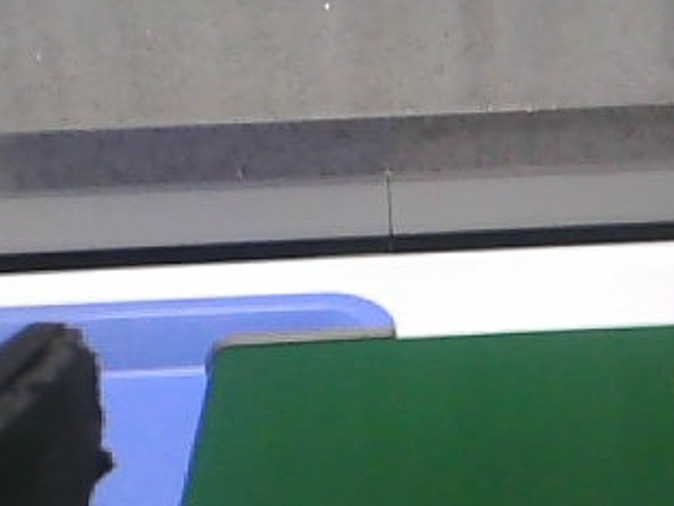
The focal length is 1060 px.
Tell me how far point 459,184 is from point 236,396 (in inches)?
9.31

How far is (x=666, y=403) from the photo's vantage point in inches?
16.29

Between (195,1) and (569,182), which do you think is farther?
(195,1)

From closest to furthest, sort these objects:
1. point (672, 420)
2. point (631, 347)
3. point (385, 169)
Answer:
point (672, 420), point (631, 347), point (385, 169)

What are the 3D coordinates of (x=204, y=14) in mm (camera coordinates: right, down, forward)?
(-95, -169, 751)

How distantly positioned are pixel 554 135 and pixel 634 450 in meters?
0.25

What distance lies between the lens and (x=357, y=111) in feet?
1.97

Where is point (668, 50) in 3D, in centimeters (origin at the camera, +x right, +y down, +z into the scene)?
(20.8, -12.6, 64.8)

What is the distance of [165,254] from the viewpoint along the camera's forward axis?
2.152 ft

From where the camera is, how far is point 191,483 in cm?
40.2

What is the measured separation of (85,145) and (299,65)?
141 mm

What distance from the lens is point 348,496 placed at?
38.8 centimetres

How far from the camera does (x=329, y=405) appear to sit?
16.84 inches

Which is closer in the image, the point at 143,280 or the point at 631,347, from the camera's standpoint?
the point at 631,347

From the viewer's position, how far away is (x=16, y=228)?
64.4 centimetres

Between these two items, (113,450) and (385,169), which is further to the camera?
(385,169)

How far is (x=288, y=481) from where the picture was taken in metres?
0.40

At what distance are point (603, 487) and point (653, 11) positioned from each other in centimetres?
42.6

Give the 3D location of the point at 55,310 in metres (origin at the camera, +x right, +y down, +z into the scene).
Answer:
(-0.143, 0.028, 0.562)

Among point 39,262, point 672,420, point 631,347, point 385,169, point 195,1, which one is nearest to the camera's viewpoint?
point 672,420

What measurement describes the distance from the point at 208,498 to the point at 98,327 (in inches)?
7.31

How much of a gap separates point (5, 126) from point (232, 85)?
130mm

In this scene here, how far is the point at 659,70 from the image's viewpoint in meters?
0.62
